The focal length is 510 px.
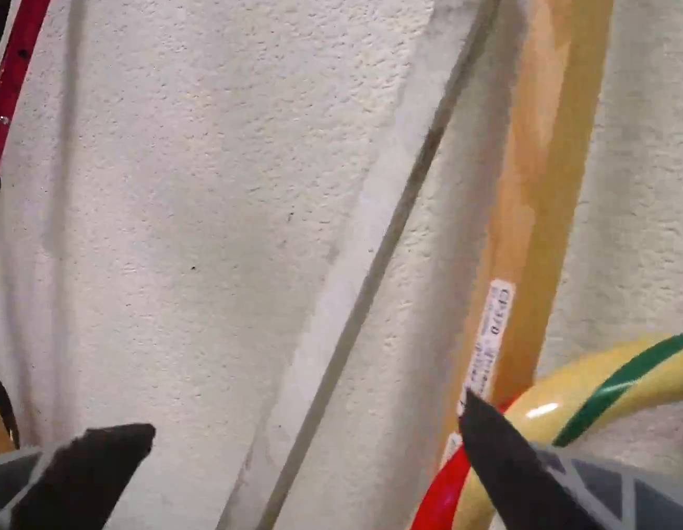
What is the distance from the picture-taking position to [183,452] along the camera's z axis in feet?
1.207

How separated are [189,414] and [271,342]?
0.106 meters

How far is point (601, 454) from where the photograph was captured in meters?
0.217

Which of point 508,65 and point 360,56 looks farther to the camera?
point 360,56

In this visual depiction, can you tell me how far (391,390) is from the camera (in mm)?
266

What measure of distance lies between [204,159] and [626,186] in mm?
227

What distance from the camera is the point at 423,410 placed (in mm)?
259

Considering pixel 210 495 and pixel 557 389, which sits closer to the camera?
pixel 557 389

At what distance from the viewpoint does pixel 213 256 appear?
317mm

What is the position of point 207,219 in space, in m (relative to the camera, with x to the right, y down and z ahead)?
(-0.083, -0.030, 0.315)

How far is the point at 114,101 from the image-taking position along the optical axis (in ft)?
1.126

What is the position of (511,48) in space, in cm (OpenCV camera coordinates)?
(7.2, -9.1, 21.3)

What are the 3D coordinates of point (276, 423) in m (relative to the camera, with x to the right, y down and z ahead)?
(-0.026, 0.065, 0.204)

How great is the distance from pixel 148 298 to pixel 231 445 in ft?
0.398

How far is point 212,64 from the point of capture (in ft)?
0.963

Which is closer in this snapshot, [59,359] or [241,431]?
[241,431]

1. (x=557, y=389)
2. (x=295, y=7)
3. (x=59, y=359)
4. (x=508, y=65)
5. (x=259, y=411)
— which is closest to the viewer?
(x=557, y=389)

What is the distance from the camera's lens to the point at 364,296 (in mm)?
204

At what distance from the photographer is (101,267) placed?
1.250 ft

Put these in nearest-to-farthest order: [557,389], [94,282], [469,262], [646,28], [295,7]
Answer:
[557,389] → [646,28] → [469,262] → [295,7] → [94,282]

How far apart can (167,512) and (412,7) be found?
1.321 feet

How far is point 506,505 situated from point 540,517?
0.011 meters

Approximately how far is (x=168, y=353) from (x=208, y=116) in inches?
6.62
